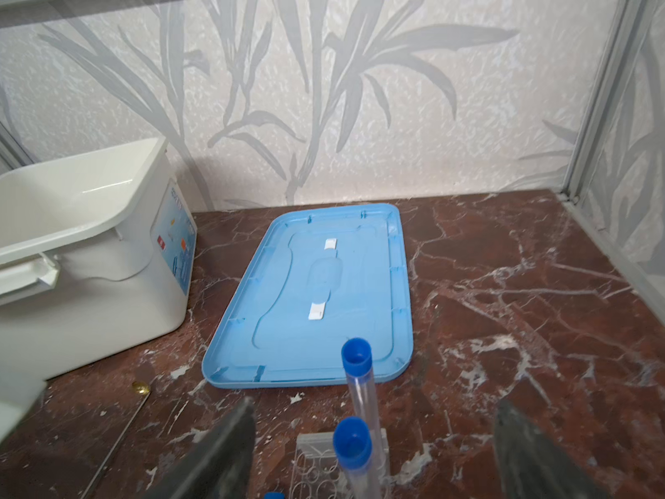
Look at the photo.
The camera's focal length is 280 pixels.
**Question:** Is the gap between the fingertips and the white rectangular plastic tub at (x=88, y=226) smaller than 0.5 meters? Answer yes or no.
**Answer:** Yes.

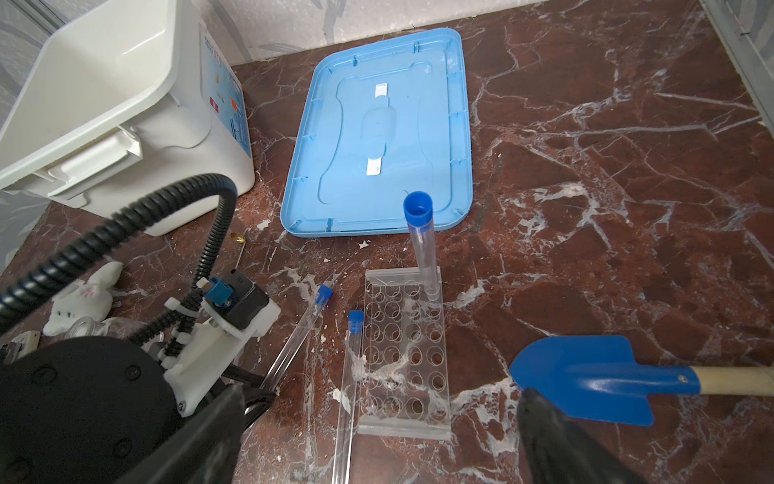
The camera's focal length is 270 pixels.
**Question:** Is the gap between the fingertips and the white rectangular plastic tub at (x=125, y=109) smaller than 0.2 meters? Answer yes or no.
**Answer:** No.

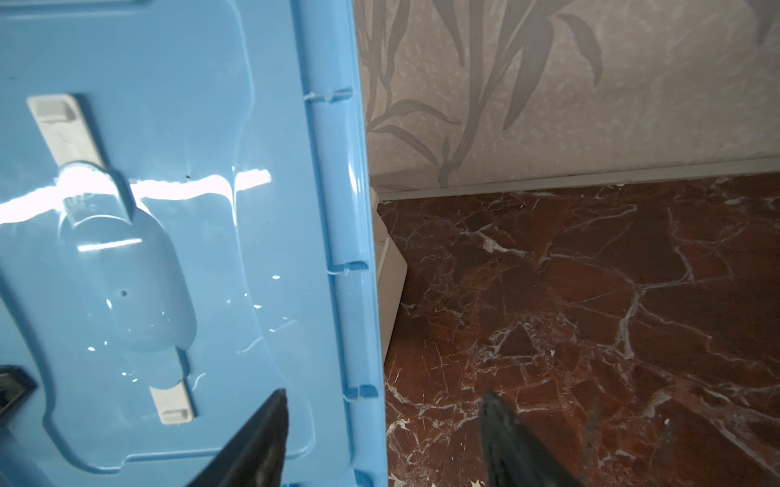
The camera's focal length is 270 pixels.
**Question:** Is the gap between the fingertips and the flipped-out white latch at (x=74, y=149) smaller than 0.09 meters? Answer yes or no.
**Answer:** No.

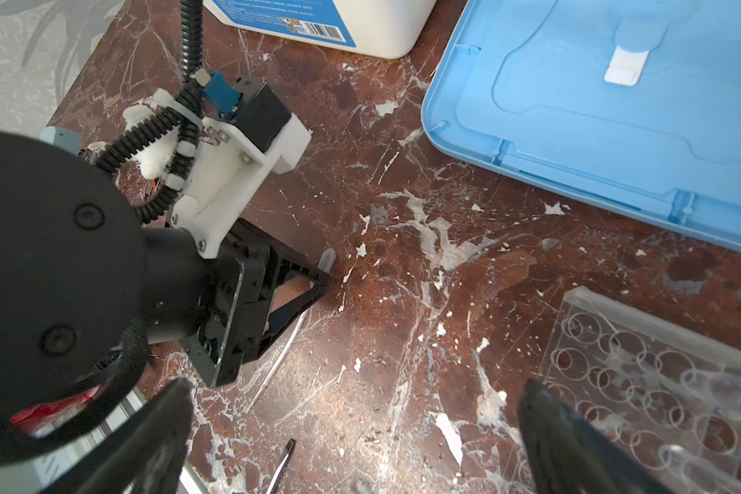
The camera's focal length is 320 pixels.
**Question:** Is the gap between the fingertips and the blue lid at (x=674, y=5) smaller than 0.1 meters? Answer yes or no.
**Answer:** No.

